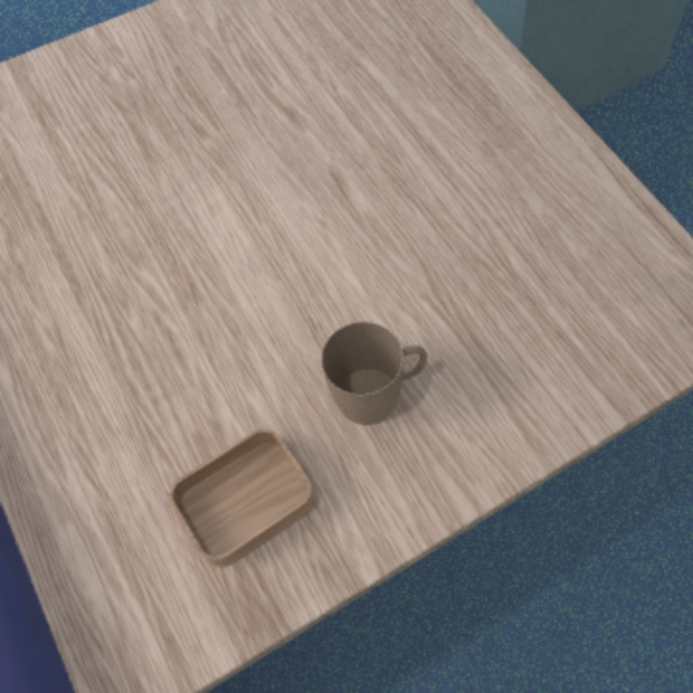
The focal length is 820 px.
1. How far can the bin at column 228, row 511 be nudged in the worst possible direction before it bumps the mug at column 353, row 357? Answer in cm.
approximately 7.9cm
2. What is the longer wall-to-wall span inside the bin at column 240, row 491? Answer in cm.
approximately 13.9cm
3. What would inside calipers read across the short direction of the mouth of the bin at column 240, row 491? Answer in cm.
approximately 10.5cm
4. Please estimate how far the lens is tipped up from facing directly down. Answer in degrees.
approximately 28 deg
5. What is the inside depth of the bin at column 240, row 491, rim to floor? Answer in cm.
approximately 3.6cm
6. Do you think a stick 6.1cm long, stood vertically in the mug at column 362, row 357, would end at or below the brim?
yep
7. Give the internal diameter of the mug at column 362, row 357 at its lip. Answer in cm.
approximately 9.4cm
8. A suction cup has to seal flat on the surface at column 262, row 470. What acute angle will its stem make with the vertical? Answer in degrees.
approximately 0 deg
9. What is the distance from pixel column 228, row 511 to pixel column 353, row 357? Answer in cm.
approximately 24.4cm
